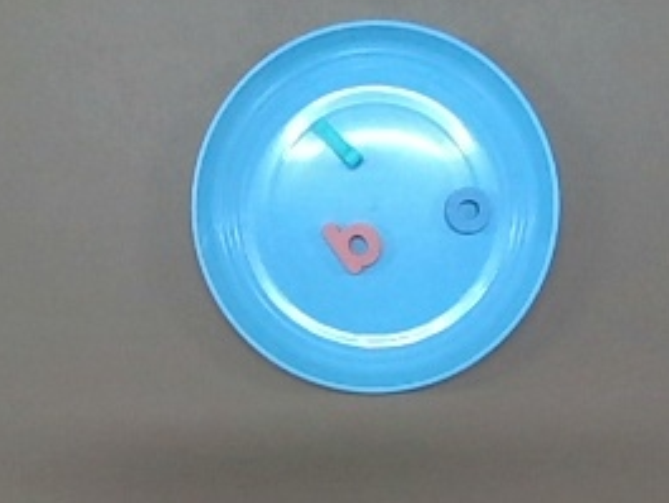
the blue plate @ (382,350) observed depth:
55.1 cm
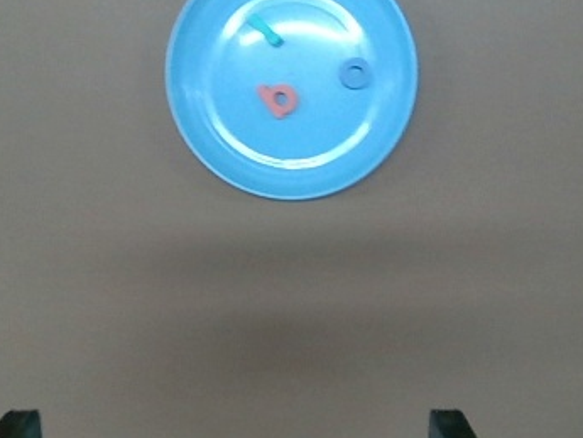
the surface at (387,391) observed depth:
58.0 cm
